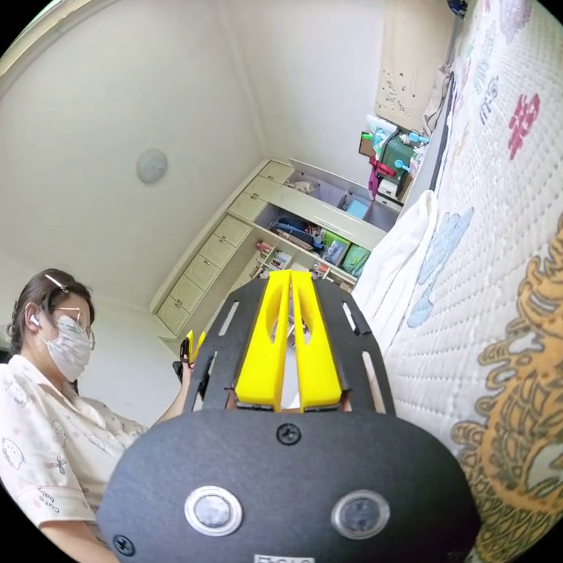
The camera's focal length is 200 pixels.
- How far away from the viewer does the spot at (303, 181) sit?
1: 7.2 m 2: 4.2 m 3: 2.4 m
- 2
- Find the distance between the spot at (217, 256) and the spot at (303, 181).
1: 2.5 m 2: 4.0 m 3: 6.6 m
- 1
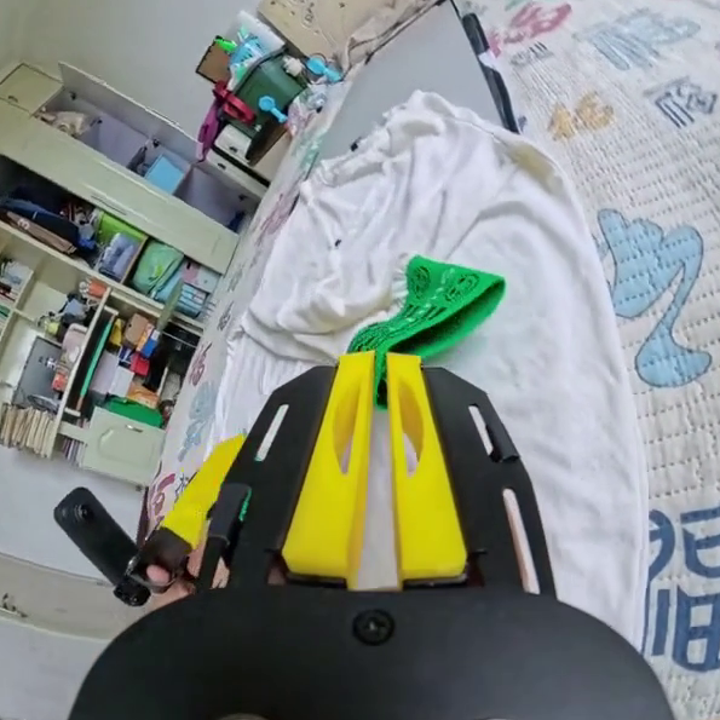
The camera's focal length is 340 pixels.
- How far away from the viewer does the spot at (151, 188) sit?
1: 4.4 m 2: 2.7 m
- 2
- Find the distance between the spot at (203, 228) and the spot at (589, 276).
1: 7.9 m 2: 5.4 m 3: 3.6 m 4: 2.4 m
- 3
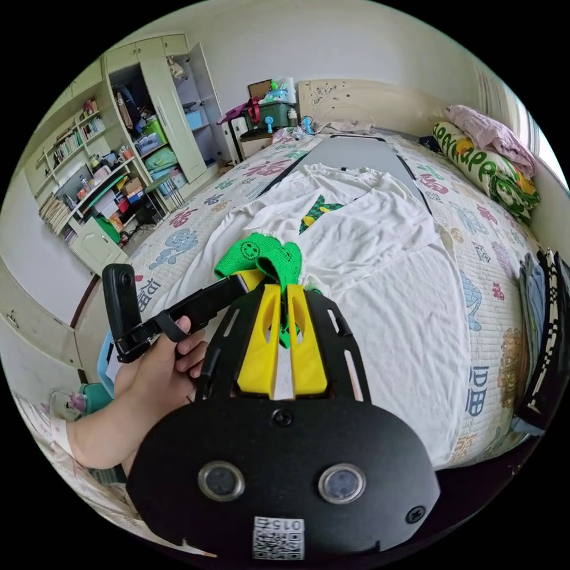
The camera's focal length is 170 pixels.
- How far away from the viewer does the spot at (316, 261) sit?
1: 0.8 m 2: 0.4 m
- 2
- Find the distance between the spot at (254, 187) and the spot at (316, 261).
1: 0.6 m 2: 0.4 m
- 1
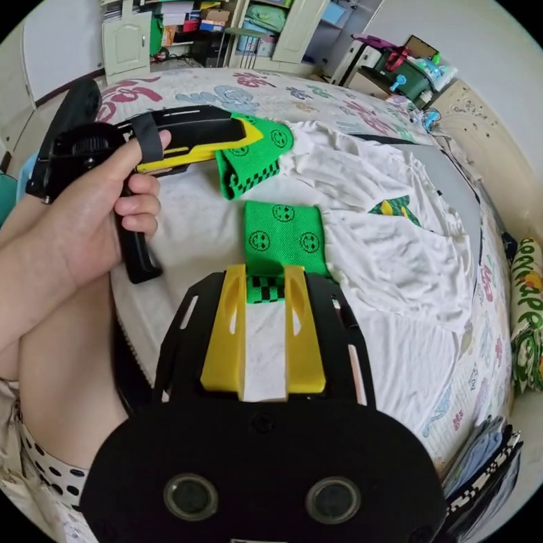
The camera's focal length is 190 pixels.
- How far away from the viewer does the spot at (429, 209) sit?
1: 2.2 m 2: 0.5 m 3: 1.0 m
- 2
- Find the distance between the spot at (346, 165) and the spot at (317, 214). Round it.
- 0.2 m.
